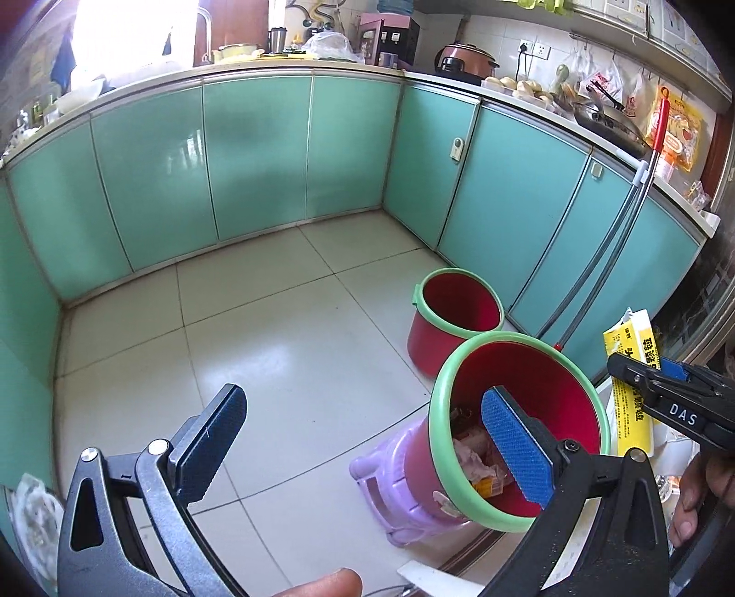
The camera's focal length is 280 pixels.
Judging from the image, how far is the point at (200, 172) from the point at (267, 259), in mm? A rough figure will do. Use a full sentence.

A straight line from the point at (200, 172) to the point at (267, 259) would be 447 mm long.

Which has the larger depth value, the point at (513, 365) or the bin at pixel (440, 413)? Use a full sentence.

Of the pair the point at (513, 365) and the bin at pixel (440, 413), the one farther out is the point at (513, 365).

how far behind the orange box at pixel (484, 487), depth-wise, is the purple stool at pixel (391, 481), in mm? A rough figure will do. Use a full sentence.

Subtracting the depth of the orange box at pixel (484, 487) from that of the purple stool at pixel (391, 481) gives 82 mm.

